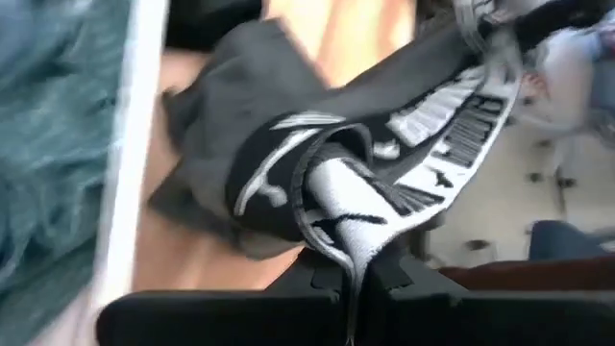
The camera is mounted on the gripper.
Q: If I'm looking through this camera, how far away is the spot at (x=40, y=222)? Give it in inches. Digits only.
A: 8.4
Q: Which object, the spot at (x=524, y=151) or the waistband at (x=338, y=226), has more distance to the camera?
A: spot at (x=524, y=151)
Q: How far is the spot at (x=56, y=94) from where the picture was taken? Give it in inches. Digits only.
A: 9.5
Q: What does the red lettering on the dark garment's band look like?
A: The lettering is white, not red.
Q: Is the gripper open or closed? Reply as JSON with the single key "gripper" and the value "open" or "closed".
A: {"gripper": "closed"}
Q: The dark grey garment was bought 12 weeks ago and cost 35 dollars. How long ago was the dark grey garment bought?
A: The dark grey garment was bought 12 weeks ago.
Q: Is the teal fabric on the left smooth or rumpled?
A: The teal fabric is rumpled.
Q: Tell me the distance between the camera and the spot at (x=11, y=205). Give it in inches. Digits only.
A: 8.3
